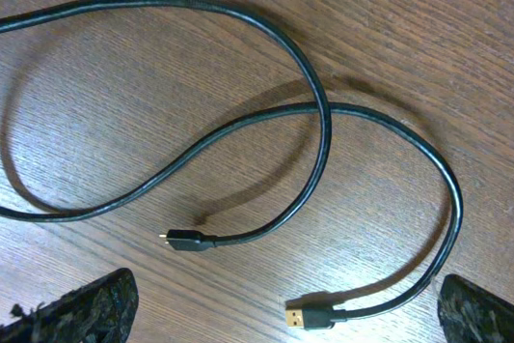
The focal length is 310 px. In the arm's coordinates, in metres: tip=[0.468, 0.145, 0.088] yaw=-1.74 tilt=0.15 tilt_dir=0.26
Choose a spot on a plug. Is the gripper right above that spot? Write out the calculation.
Plug: at (184, 240)
Going straight down, the gripper lands at: (300, 191)
Gap right in the image ≈ -0.066 m
Gap up in the image ≈ -0.030 m
Image right, in the arm's axes = (cos(yaw), sin(yaw)) = (cos(-1.74), sin(-1.74)) = (-0.168, -0.986)
Image up, in the arm's axes = (-sin(yaw), cos(yaw)) = (0.986, -0.168)
Move = gap right · image right + gap up · image up = -0.066 · (-0.168, -0.986) + (-0.030) · (0.986, -0.168) = (-0.018, 0.070) m
Goal = tip + move = (0.468, 0.145) + (-0.018, 0.070) = (0.450, 0.215) m
Distance to move = √((-0.018)² + 0.070²) = 0.072 m
Lined up (within 0.02 m)? 0.072 ≥ 0.02, so no
